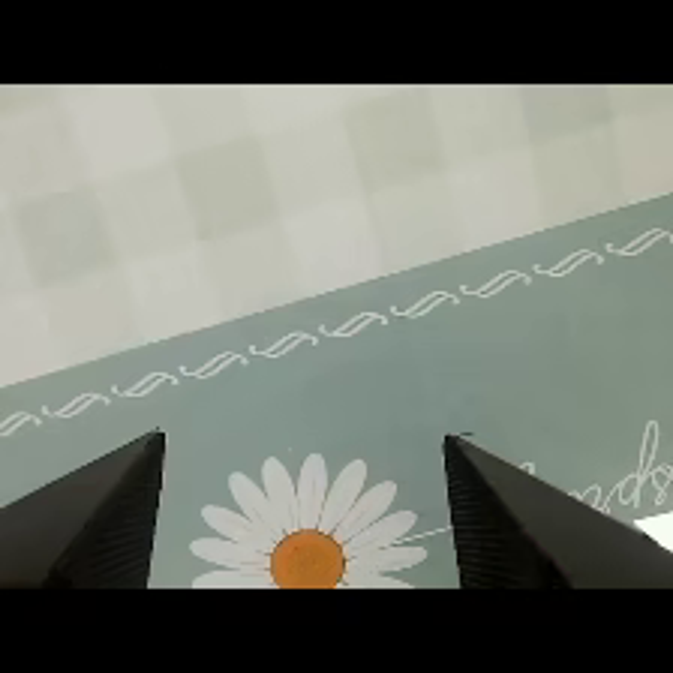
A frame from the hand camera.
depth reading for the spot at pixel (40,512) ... 8.7 cm
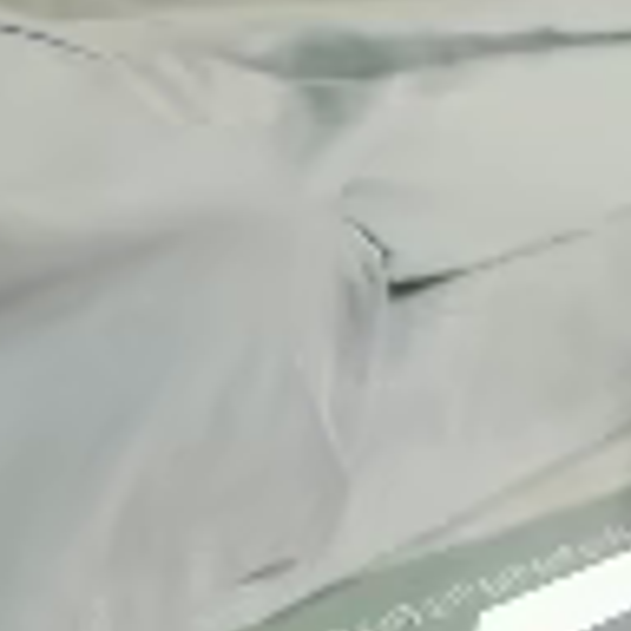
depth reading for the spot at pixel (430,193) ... 44.3 cm
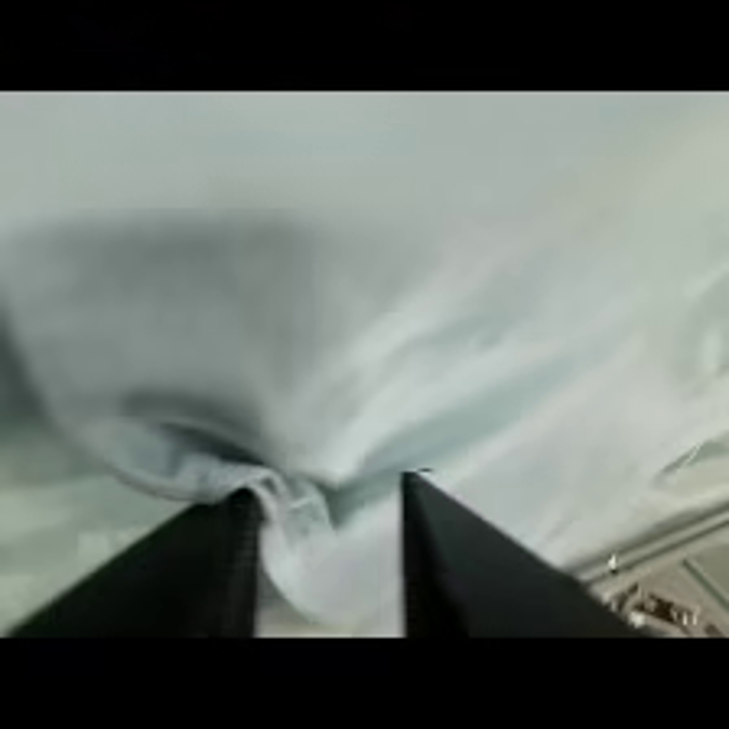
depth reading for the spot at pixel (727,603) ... 39.0 cm
